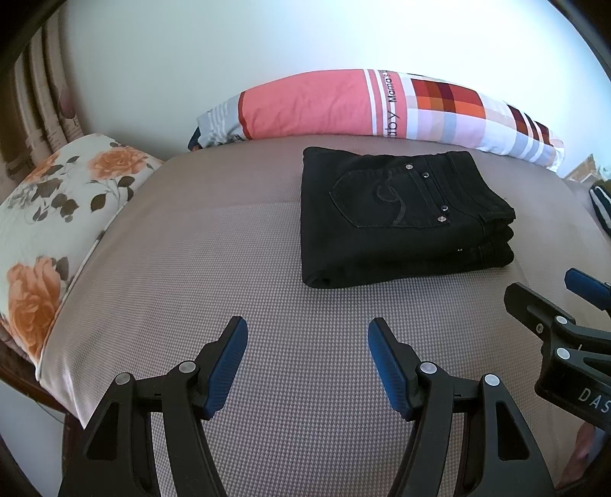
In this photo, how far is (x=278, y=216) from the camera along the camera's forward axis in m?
0.305

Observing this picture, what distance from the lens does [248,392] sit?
0.548 ft

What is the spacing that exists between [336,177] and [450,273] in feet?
0.590

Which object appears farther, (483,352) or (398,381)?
(483,352)

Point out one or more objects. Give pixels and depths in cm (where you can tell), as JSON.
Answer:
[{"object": "mauve bed cover", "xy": [229, 268], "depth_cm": 25.7}, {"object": "floral pillow", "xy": [57, 214]}]

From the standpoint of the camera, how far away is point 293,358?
185 millimetres

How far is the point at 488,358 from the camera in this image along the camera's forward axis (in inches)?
5.99

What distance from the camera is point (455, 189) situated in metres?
0.247

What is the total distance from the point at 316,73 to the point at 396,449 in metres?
0.625

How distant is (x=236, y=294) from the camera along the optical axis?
23.3cm

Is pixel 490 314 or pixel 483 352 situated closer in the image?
pixel 483 352

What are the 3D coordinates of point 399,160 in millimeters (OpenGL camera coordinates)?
(135, 142, -303)

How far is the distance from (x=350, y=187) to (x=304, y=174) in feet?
0.206

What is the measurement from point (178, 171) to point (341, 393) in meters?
0.540

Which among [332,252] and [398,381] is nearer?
[398,381]

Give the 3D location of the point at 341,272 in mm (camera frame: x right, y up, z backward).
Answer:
(32, -12, -210)

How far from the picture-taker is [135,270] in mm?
273

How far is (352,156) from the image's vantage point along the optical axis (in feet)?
1.026
